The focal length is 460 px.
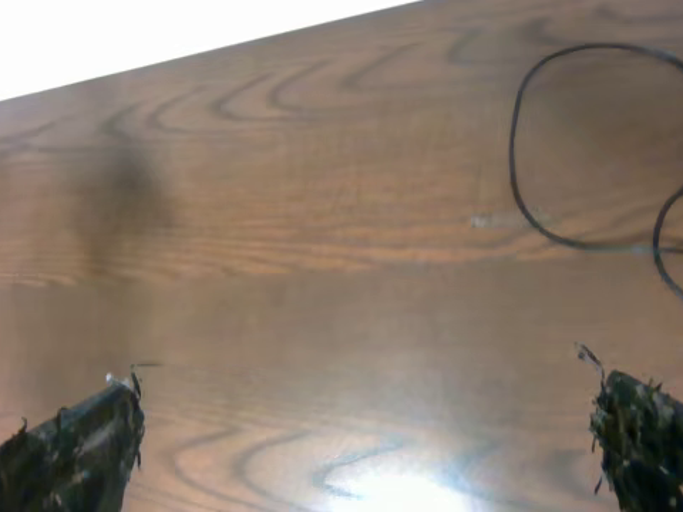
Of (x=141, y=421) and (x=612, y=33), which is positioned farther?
(x=612, y=33)

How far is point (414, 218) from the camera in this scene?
522 millimetres

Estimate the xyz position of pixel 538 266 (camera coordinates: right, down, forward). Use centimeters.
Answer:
(20.1, 1.1, 46.4)

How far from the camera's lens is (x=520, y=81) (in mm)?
518

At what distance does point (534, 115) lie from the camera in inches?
19.79

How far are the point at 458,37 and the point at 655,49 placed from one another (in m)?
0.212

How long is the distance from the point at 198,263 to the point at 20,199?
0.384 meters

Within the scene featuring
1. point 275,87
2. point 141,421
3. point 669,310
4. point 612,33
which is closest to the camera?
point 141,421

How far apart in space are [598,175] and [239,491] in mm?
514

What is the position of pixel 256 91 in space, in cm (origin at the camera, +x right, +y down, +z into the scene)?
(-11.8, -23.0, 64.6)

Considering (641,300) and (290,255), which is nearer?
(641,300)

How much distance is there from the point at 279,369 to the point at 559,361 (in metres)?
0.299

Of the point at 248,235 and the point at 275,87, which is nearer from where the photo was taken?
the point at 248,235

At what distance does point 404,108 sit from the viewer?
560 mm

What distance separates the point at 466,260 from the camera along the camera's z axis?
490mm

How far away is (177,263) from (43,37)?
406 mm

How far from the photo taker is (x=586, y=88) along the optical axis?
19.30 inches

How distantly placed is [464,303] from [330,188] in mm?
213

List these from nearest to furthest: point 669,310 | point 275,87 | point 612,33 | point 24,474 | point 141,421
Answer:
point 24,474, point 141,421, point 669,310, point 612,33, point 275,87

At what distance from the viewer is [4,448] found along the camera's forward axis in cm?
6.6

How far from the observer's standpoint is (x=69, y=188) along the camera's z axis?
0.729 m

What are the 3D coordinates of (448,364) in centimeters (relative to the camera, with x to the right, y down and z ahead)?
(11.0, 11.2, 47.1)

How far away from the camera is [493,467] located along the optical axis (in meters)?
0.435
